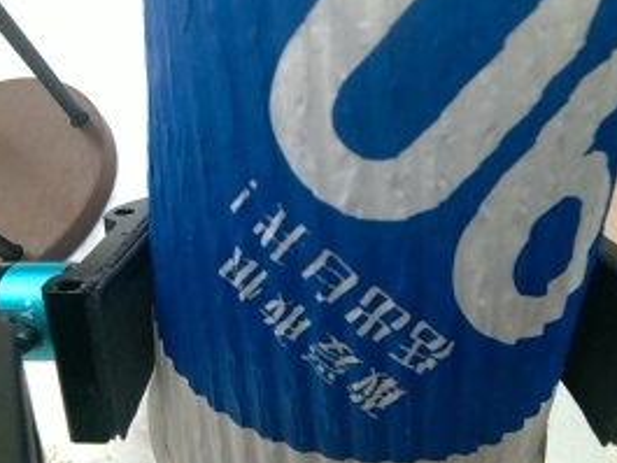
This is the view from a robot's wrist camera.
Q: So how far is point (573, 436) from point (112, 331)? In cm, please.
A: 13.9cm
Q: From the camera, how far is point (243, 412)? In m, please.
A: 0.065m
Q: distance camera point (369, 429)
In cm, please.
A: 6.2cm
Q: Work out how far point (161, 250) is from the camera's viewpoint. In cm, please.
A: 6.6cm
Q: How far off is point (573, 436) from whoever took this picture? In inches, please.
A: 5.9in
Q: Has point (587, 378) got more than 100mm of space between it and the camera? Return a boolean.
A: false
